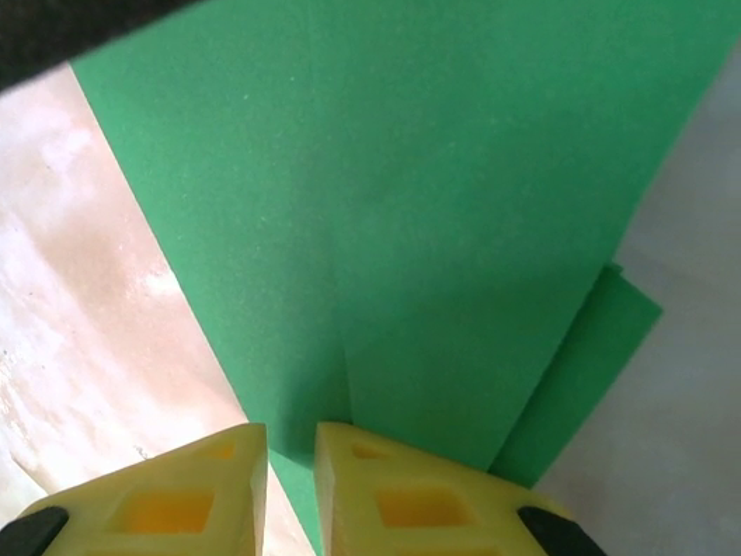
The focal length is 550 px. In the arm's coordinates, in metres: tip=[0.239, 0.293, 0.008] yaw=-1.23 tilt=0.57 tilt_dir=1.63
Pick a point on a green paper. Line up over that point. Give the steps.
Green paper: at (615, 319)
Where the gripper would land: (298, 446)
Error right in the picture ≈ 0.043 m
Error up in the picture ≈ 0.035 m
Picture right, in the arm's axes = (cos(yaw), sin(yaw)) = (cos(-1.23), sin(-1.23)) = (0.334, -0.942)
Picture up, in the arm's axes = (-sin(yaw), cos(yaw)) = (0.942, 0.334)
Move = error right × picture right + error up × picture up = 0.043 × (0.334, -0.942) + 0.035 × (0.942, 0.334) = (0.047, -0.029) m
Target = tip + move = (0.239, 0.293) + (0.047, -0.029) = (0.286, 0.264) m
Distance to move = √(0.047² + (-0.029)²) = 0.055 m
Lined up already (within 0.02 m)? 0.055 ≥ 0.02, so no
